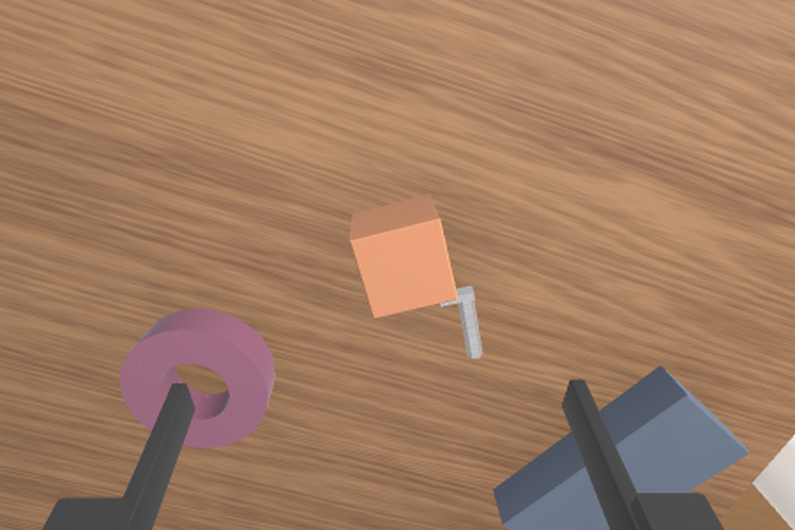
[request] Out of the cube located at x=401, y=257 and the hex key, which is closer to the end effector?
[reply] The cube.
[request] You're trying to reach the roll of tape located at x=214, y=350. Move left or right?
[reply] Left.
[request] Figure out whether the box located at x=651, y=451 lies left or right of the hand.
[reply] Right.
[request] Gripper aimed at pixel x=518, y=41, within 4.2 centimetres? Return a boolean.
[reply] False
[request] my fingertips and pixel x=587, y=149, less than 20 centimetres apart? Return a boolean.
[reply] True
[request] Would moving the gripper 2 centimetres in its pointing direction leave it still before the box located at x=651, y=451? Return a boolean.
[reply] True
